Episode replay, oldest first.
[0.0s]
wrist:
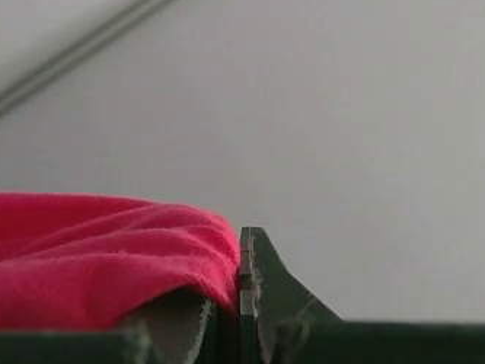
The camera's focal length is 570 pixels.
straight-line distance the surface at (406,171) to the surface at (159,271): 70 cm
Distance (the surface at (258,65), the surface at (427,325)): 80 cm
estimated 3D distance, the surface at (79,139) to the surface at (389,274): 50 cm
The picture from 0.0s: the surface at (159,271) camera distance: 10 cm
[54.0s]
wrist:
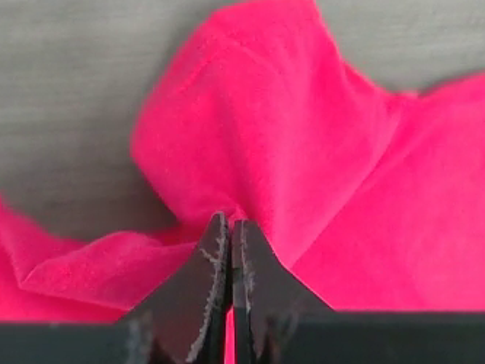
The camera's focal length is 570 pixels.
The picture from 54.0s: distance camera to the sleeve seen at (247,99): 20 cm
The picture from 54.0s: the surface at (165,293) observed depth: 9 cm
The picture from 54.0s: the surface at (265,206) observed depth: 20 cm
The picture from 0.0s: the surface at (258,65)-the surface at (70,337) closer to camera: the surface at (70,337)
